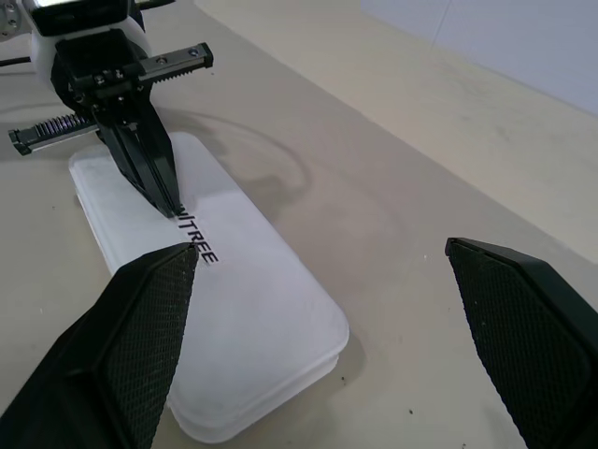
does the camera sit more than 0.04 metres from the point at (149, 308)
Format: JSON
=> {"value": true}
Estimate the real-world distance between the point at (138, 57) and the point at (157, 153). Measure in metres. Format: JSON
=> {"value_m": 0.057}
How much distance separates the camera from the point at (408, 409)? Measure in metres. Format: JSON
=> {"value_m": 0.179}
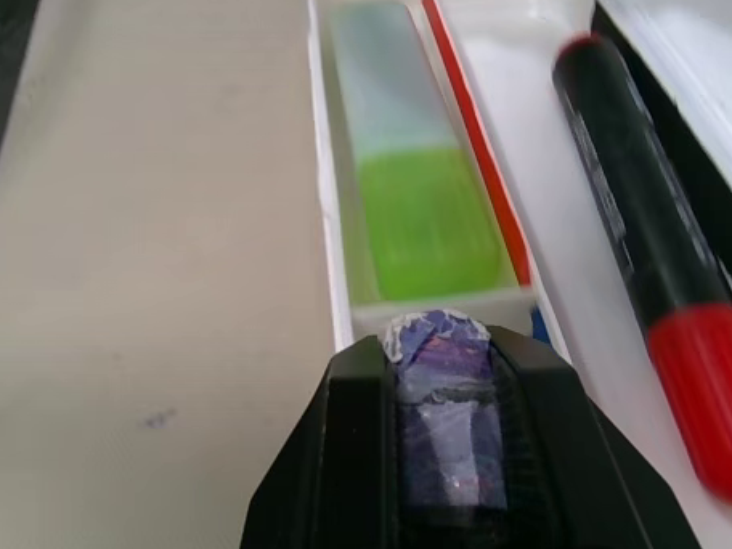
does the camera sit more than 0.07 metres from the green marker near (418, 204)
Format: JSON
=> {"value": true}
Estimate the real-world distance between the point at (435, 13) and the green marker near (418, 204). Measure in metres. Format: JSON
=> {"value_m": 0.089}
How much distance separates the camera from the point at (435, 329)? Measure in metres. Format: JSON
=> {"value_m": 0.087}
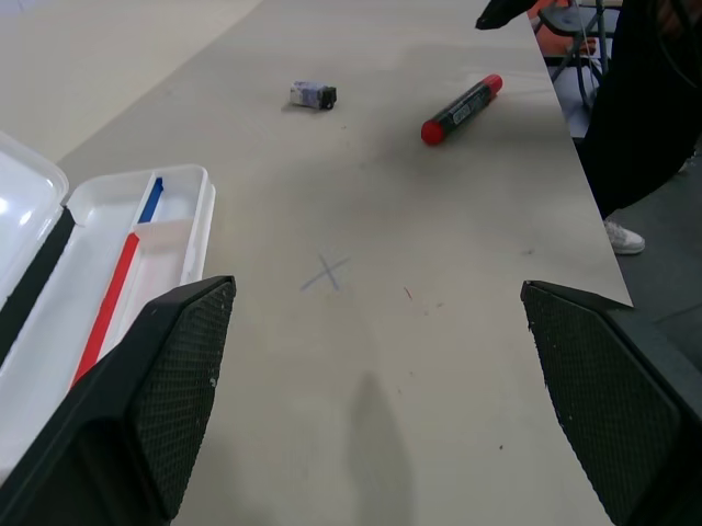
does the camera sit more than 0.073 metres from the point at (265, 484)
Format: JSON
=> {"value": true}
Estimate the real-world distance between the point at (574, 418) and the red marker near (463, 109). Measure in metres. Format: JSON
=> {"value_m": 0.301}
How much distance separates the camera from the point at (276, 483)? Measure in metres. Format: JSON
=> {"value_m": 0.150}
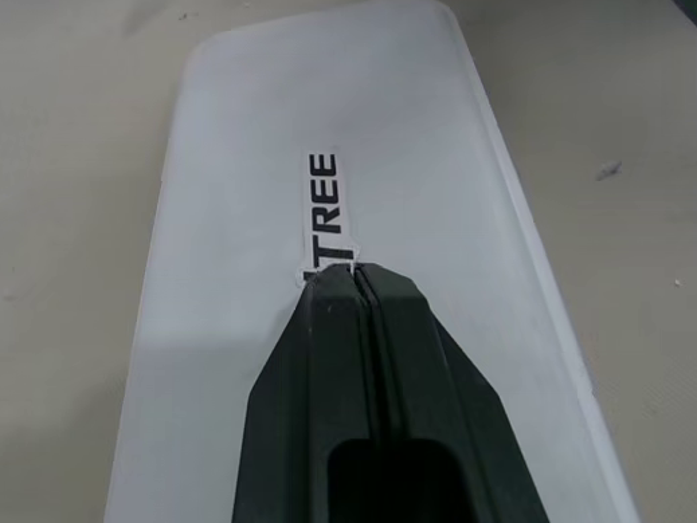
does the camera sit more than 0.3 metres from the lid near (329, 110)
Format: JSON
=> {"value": false}
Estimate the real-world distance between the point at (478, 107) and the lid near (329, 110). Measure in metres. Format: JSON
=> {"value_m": 0.038}
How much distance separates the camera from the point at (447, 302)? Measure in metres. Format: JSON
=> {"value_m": 0.102}
